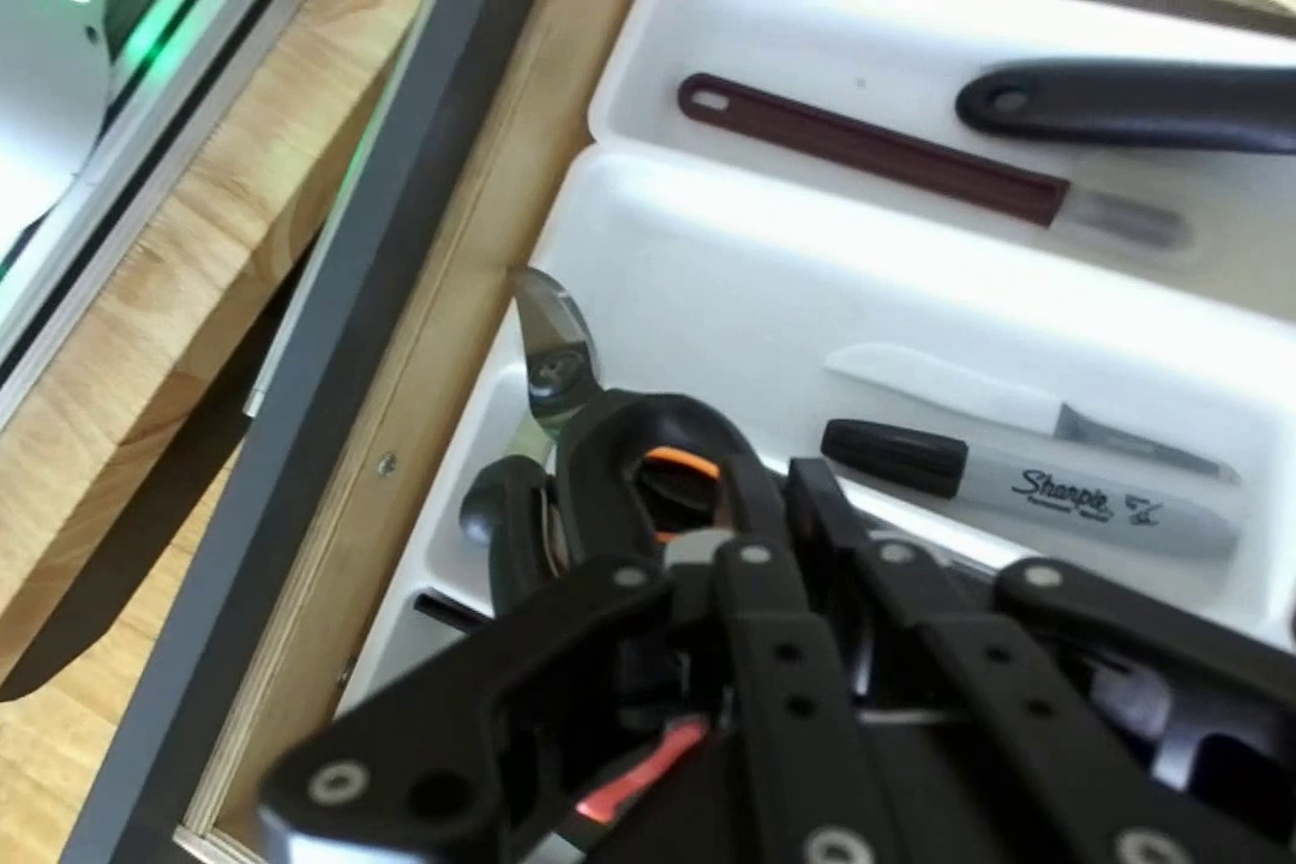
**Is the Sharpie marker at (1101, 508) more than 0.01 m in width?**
Yes.

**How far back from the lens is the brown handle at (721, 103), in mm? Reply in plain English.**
From where the picture was taken, the brown handle at (721, 103) is about 368 mm away.

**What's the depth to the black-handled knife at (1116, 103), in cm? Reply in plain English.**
The estimated depth of the black-handled knife at (1116, 103) from the camera is 31.1 cm.

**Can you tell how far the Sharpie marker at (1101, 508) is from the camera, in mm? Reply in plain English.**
The distance between the lens and the Sharpie marker at (1101, 508) is 302 mm.

